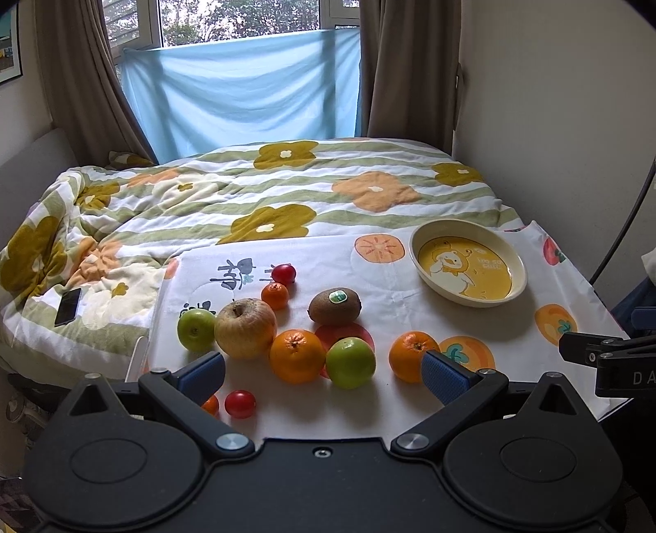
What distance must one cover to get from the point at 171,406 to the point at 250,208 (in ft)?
3.070

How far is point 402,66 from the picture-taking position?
1.172 meters

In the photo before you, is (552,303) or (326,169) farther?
(326,169)

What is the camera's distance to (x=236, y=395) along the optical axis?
0.946 ft

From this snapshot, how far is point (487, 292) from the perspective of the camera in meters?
0.407

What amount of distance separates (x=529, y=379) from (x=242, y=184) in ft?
3.477

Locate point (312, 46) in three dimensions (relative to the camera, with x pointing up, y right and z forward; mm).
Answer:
(1223, -52, 1210)

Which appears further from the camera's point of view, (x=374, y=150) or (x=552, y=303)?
(x=374, y=150)

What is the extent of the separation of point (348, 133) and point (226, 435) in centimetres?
178.4

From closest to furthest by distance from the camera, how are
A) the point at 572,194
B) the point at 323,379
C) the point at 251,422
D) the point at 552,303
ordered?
the point at 251,422, the point at 323,379, the point at 552,303, the point at 572,194

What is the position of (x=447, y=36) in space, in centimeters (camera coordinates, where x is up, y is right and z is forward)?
(124.0, 62.1, 104.4)

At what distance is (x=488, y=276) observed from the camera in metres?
0.429

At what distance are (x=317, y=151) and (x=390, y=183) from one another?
380mm

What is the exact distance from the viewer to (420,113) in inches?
54.50

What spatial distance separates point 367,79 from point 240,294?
1410 mm

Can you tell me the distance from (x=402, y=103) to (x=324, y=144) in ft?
1.696

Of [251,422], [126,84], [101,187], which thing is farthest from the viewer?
[126,84]

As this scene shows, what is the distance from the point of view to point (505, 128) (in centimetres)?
98.8

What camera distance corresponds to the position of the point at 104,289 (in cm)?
70.4

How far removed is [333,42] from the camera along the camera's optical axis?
1.209 m

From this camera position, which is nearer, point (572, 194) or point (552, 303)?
point (552, 303)

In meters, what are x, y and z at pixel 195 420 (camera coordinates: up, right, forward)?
(-0.035, -0.033, 0.069)

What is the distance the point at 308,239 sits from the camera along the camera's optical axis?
514 mm
